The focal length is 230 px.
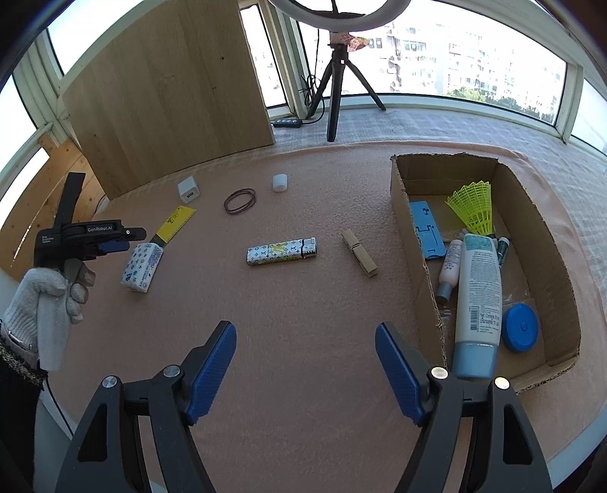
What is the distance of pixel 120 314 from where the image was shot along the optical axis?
0.280m

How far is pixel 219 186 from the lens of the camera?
379 mm

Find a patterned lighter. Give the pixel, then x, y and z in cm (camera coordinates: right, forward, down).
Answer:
(282, 251), at (-2.6, 26.4, -1.3)

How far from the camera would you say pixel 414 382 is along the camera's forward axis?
67mm

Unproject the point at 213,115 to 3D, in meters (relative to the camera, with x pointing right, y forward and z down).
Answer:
(-0.179, 0.370, -0.291)

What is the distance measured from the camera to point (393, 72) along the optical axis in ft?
1.287

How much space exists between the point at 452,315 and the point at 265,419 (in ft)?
0.662

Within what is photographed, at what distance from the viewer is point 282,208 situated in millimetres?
315

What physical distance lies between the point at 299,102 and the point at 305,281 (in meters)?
0.412

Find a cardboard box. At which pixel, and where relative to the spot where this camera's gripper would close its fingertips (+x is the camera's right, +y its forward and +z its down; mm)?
(414, 243), offset (95, 61, -54)

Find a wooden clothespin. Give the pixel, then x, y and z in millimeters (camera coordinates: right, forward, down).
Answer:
[359,252], at (57, 241, -11)

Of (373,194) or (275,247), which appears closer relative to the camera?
(275,247)

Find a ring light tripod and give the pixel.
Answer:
(336, 87)

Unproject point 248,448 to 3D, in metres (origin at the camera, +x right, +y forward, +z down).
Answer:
(-0.054, 0.167, 0.177)

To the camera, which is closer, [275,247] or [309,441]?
[309,441]

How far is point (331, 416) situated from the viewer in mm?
174

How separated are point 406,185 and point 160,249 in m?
0.366

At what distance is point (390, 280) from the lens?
0.230 meters

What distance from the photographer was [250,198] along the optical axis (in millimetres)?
341

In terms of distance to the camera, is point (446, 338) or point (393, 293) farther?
point (393, 293)

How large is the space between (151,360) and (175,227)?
0.710 ft

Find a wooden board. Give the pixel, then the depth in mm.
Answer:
[167,95], 323 mm
